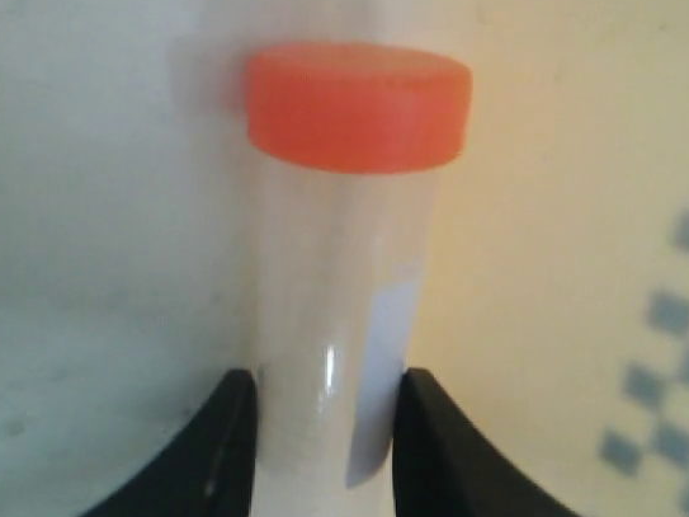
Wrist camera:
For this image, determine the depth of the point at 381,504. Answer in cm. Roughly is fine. 14 centimetres
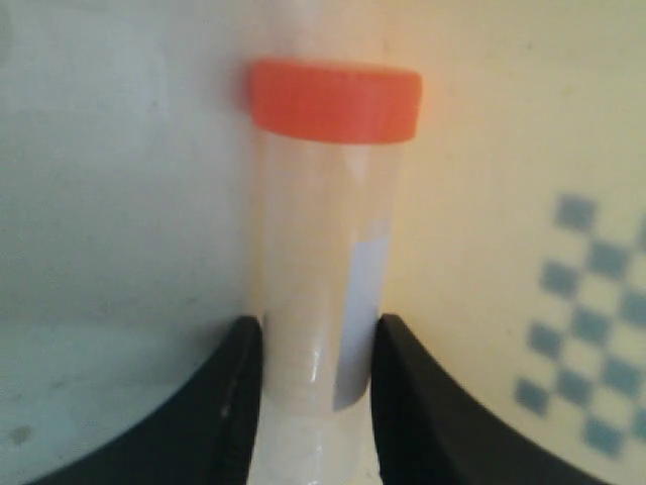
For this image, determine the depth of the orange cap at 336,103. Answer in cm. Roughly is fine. 9 centimetres
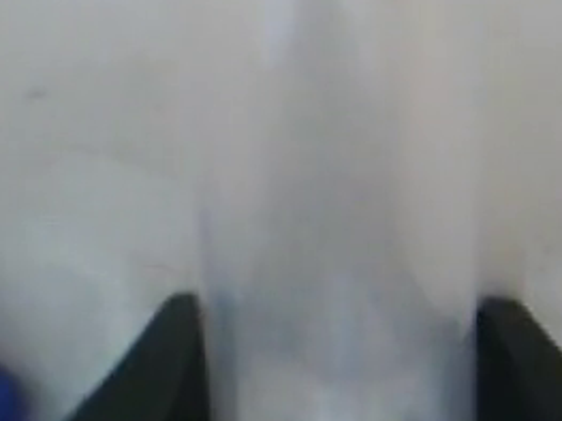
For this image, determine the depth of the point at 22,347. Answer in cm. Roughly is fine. 14 centimetres
